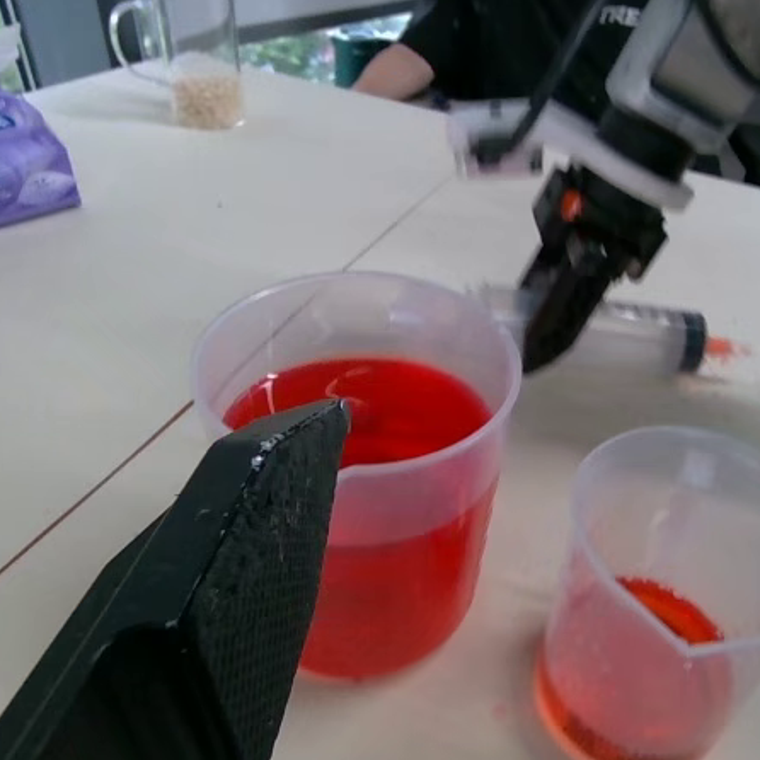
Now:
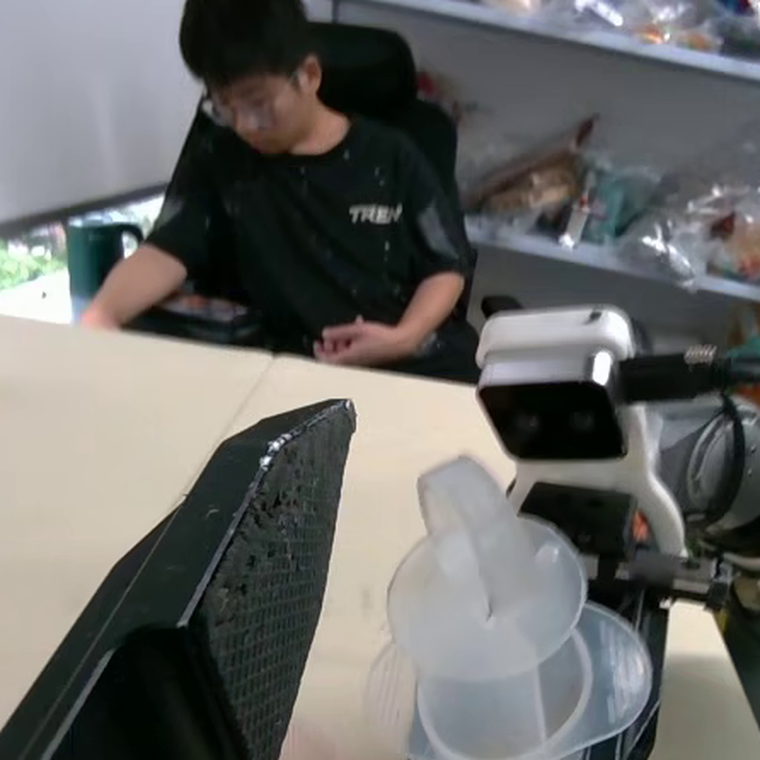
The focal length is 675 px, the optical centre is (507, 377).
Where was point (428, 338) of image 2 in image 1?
hidden
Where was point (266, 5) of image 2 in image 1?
out of view
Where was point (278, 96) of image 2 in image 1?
out of view
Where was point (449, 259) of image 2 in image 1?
hidden
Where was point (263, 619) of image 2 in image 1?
on the gripper
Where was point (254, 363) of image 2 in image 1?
hidden
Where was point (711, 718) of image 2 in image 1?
out of view
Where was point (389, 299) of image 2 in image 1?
hidden
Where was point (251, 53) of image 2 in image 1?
out of view
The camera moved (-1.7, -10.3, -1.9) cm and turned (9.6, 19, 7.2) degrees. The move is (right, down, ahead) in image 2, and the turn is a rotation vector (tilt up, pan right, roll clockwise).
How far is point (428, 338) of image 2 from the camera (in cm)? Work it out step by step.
Match in image 1: hidden, so can't triangulate
Estimated depth ≈ 111.4 cm
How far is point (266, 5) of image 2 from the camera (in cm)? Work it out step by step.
Match in image 1: out of view, so can't triangulate
Estimated depth ≈ 93.9 cm
